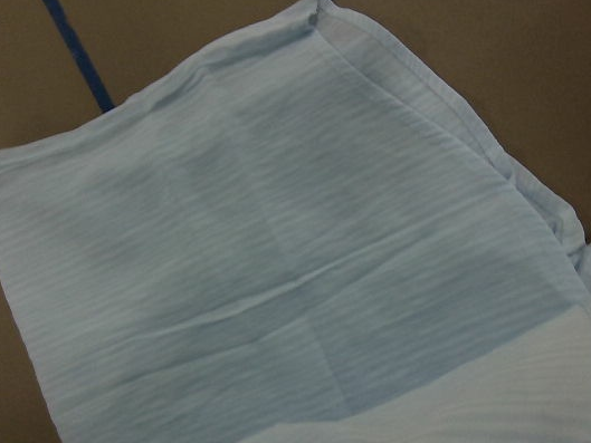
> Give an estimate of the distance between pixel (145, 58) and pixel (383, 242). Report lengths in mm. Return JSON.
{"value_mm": 194}
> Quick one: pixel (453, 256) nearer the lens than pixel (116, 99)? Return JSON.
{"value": true}
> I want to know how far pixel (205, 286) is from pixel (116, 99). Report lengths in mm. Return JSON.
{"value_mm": 136}
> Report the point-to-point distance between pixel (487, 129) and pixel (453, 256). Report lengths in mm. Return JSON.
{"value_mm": 73}
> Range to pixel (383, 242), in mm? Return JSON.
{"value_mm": 299}
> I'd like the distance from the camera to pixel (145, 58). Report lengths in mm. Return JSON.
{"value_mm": 340}
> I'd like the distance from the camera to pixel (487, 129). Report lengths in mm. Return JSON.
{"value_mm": 286}
